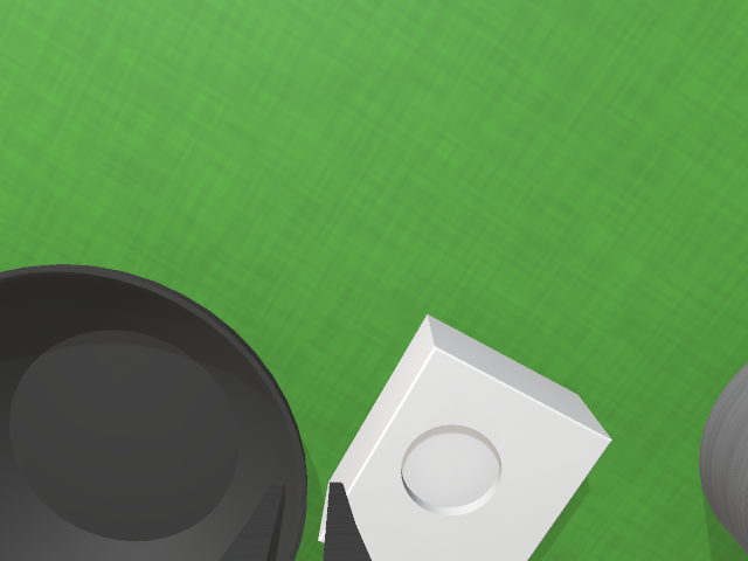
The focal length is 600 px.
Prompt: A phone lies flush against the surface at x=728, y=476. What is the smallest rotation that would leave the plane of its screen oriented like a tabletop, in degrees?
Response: 90 degrees

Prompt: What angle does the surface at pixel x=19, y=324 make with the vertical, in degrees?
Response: 55 degrees

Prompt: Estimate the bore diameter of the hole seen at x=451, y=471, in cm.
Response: 2.5 cm

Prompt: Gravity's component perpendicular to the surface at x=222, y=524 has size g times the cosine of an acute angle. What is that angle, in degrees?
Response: 30 degrees

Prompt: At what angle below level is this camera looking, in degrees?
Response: 77 degrees

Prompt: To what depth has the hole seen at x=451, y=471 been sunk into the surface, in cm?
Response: 0.4 cm

